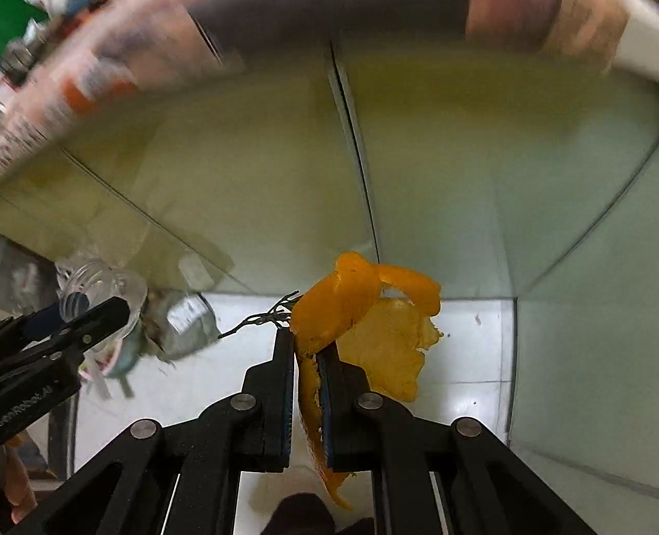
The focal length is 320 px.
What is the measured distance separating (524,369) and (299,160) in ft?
2.131

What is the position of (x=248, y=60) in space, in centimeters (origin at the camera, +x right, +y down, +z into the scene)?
(-4.1, -11.2, 14.0)

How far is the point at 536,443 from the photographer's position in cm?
43.5

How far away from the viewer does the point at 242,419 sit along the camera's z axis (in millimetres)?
71

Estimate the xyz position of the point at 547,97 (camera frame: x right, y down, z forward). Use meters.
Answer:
(0.148, -0.110, 0.150)

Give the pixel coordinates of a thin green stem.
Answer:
(256,320)

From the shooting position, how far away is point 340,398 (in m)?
0.084

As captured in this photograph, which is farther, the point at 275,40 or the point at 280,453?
the point at 275,40

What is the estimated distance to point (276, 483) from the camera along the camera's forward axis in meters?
0.676

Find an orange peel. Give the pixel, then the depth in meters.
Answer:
(359,312), 0.121 meters

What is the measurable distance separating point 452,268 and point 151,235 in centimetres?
49.8

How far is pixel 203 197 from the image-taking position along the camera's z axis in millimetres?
330

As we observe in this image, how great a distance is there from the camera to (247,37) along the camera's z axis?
4.94 inches

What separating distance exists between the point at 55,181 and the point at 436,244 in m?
0.510

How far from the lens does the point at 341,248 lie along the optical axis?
44.9cm

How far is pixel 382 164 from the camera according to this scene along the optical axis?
255 millimetres

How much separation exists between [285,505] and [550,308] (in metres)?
0.729

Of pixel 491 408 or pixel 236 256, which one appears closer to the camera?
pixel 236 256

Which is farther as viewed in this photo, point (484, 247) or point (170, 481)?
point (484, 247)
